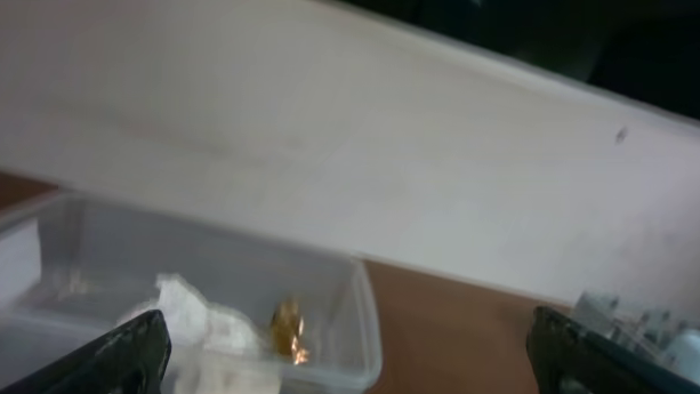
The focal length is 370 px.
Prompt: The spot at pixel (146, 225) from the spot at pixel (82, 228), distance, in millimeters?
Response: roughly 65 mm

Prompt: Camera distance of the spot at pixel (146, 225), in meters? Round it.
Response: roughly 0.39 m

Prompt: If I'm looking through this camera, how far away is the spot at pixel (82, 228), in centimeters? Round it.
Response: roughly 39 cm

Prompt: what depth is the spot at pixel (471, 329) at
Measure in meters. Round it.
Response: roughly 0.55 m

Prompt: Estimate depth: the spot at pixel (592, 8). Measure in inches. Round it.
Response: roughly 23 in

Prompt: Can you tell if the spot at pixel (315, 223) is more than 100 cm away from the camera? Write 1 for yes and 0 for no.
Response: 0

